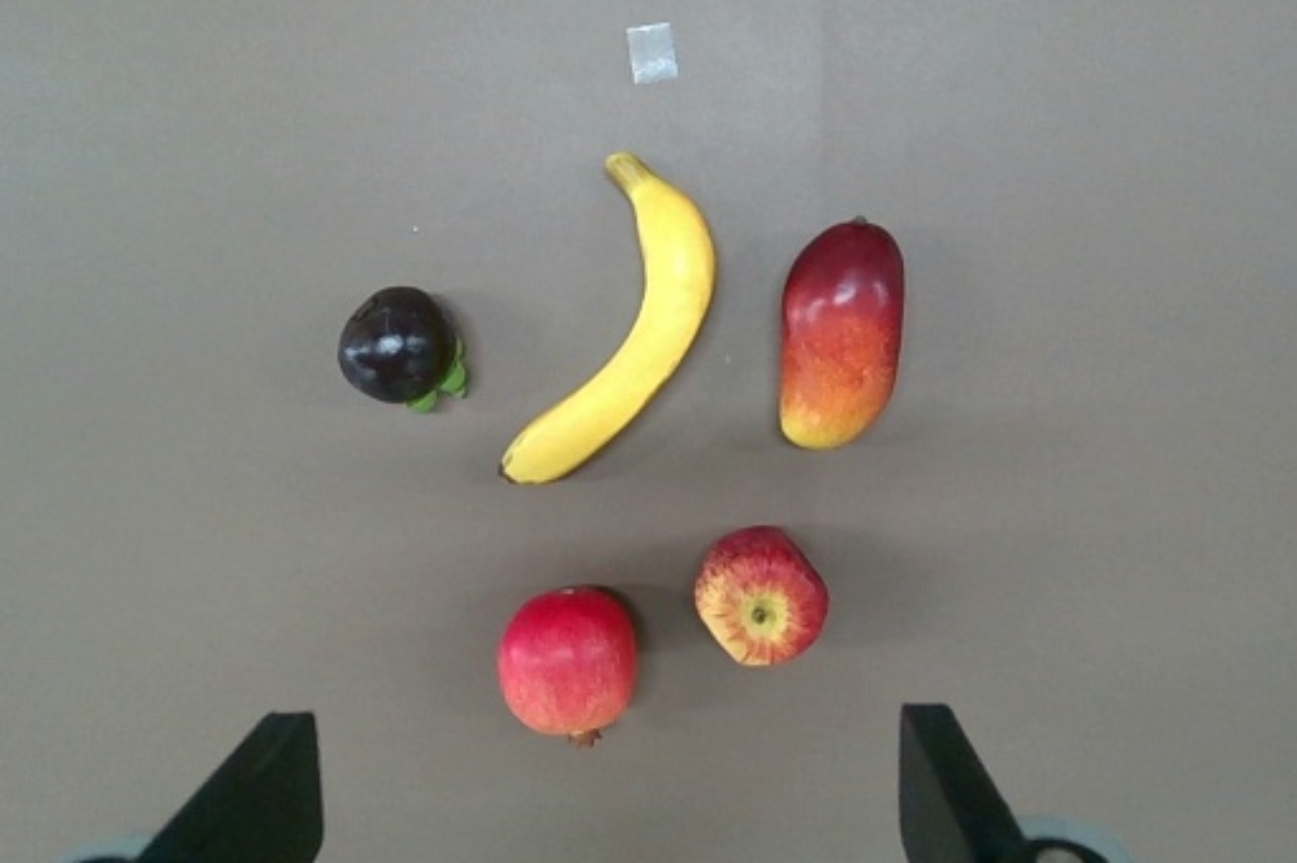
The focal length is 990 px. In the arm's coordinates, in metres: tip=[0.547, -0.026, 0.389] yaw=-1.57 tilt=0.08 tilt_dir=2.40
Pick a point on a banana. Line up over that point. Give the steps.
Banana: pixel (630, 359)
Where the gripper would land: (697, 367)
Error right in the image ≈ -0.034 m
Error up in the image ≈ 0.010 m
Image right, in the arm's axes = (cos(yaw), sin(yaw)) = (cos(-1.57), sin(-1.57)) = (0.001, -1.000)
Image up, in the arm's axes = (-sin(yaw), cos(yaw)) = (1.000, 0.001)
Move = error right × image right + error up × image up = -0.034 × (0.001, -1.000) + 0.010 × (1.000, 0.001) = (0.010, 0.034) m
Target = tip + move = (0.547, -0.026) + (0.010, 0.034) = (0.557, 0.008) m
Distance to move = √(0.010² + 0.034²) = 0.035 m
Lined up before moving (within 0.02 m)? 0.035 ≥ 0.02, so no
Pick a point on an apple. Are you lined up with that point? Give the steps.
Apple: pixel (757, 595)
Where the gripper would land: (697, 367)
Error right in the image ≈ 0.032 m
Error up in the image ≈ -0.111 m
Image right, in the arm's axes = (cos(yaw), sin(yaw)) = (cos(-1.57), sin(-1.57)) = (0.001, -1.000)
Image up, in the arm's axes = (-sin(yaw), cos(yaw)) = (1.000, 0.001)
Move = error right × image right + error up × image up = 0.032 × (0.001, -1.000) + (-0.111) × (1.000, 0.001) = (-0.111, -0.032) m
Target = tip + move = (0.547, -0.026) + (-0.111, -0.032) = (0.436, -0.058) m
Distance to move = √((-0.111)² + (-0.032)²) = 0.116 m
Lined up (within 0.02 m)? 0.116 ≥ 0.02, so no
